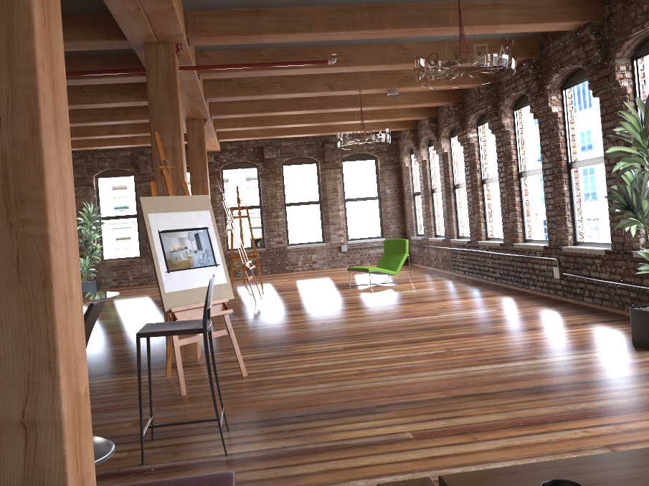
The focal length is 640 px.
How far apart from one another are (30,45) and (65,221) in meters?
0.51

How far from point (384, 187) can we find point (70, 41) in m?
10.6

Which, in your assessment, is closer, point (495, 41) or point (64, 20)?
point (495, 41)

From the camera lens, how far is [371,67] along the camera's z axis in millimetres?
7855

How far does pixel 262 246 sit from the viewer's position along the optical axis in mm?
15566

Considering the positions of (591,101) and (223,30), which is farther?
(591,101)

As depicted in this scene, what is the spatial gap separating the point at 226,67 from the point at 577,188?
4503 mm

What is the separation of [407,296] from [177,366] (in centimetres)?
532

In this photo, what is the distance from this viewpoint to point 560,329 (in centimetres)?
631

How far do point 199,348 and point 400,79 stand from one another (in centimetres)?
513

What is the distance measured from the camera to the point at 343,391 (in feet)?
15.5

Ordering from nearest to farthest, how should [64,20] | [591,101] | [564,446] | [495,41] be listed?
[564,446], [495,41], [64,20], [591,101]

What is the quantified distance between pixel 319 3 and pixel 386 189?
9.79 meters

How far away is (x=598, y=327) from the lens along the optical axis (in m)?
6.24

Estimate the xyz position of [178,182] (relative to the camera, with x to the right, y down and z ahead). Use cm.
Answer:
(-140, -58, 609)

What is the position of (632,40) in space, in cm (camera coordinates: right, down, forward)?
(308, -202, 625)

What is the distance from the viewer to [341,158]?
1556 centimetres

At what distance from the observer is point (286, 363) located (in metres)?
5.79

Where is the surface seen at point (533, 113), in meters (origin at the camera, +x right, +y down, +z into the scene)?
(2.81, -1.74, 8.45)

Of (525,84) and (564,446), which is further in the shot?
(525,84)

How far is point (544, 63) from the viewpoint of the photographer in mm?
7941

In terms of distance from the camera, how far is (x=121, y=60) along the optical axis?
740 centimetres

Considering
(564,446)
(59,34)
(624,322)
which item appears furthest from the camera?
(624,322)
